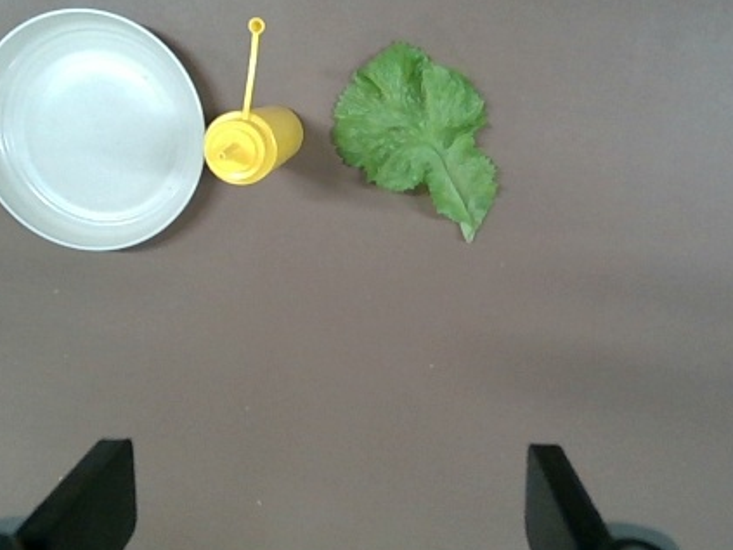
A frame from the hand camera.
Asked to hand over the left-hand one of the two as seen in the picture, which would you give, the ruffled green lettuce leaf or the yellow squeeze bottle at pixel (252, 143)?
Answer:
The yellow squeeze bottle.
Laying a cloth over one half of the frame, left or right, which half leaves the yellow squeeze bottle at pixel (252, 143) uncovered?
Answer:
Right.
